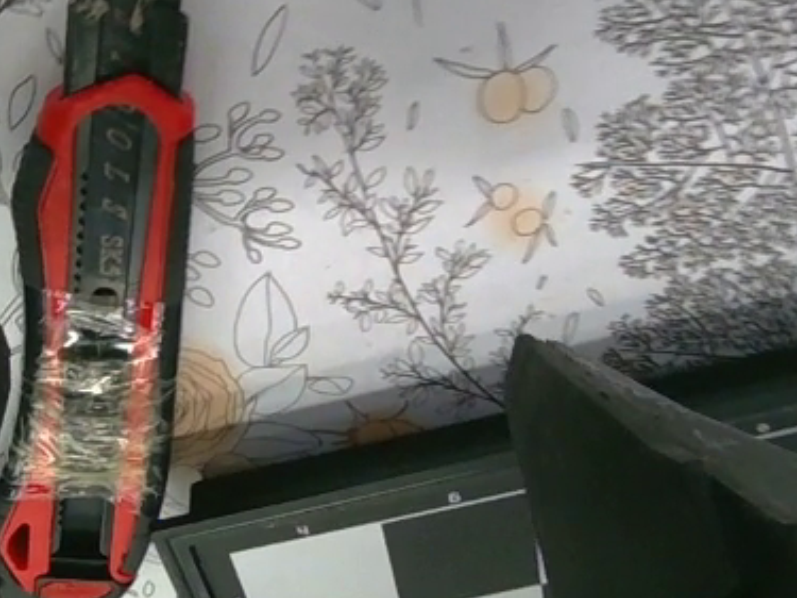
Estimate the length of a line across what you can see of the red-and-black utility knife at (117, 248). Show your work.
True size ≈ 3.1 cm
Opposite edges: (18, 240), (185, 254)
Size in pixels = sqrt((185 - 18)^2 + (254 - 240)^2) = 168 px
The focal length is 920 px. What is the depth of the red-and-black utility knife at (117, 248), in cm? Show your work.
Depth = focal length * true size / size in pixels = 920 * 3.1 / 168 = 17.0 cm
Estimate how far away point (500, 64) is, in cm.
17.5
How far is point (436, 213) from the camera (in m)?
0.19
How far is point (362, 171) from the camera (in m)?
0.18
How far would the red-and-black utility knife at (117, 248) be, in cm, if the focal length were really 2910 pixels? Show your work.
Depth = focal length * true size / size in pixels = 2910 * 3.1 / 168 = 53.7 cm
